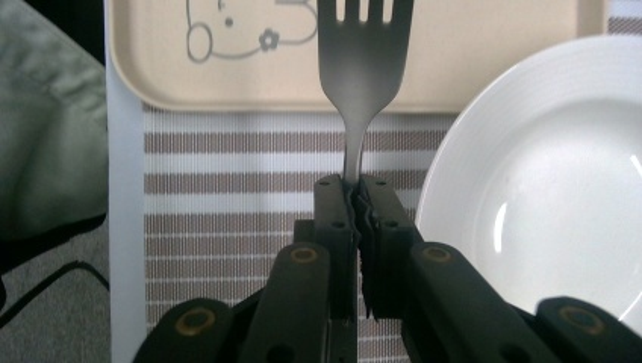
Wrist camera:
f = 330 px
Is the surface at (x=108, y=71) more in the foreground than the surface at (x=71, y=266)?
Yes
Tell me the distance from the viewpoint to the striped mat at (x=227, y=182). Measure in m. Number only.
0.184
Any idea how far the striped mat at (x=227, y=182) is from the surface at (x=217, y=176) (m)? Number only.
0.007
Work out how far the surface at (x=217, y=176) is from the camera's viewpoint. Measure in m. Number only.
0.183
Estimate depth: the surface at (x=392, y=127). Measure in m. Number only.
0.191
